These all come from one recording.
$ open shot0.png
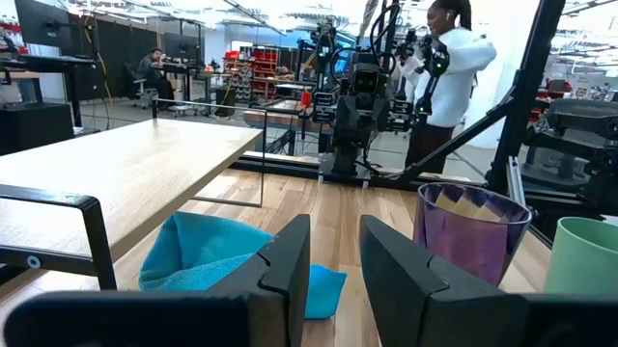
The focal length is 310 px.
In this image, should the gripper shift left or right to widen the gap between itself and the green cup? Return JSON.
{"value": "left"}
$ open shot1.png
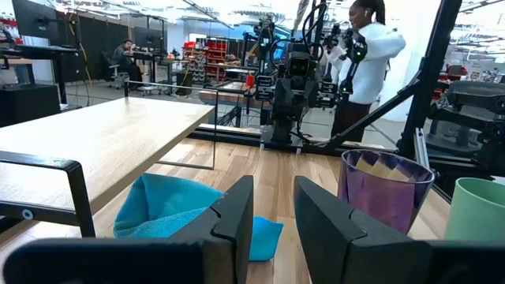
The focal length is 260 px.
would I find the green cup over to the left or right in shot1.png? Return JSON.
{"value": "right"}
